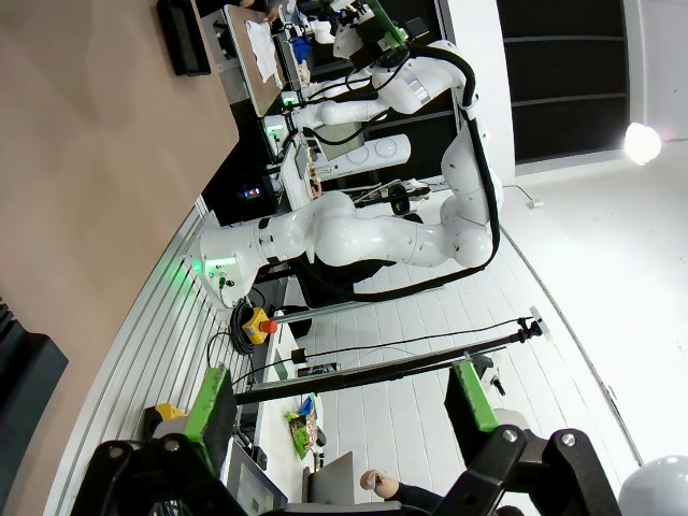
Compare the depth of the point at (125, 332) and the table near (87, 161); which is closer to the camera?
Closer: the table near (87, 161)
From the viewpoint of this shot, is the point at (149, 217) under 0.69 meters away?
Yes
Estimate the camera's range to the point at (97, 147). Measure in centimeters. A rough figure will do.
It's roughly 39 centimeters from the lens.
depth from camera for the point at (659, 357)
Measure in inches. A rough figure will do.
Estimated at 84 inches.
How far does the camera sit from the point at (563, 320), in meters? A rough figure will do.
Roughly 2.67 meters from the viewpoint.
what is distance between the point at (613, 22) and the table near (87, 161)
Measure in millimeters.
Straight line: 6037 millimeters.
